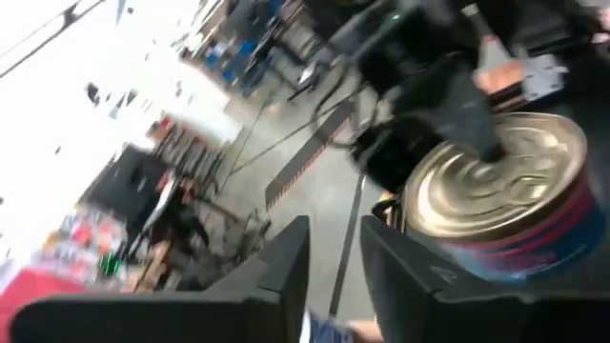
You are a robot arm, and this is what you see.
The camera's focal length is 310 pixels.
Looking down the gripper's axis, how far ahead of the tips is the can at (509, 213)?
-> 19mm
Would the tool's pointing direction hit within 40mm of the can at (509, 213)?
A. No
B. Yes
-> A. No
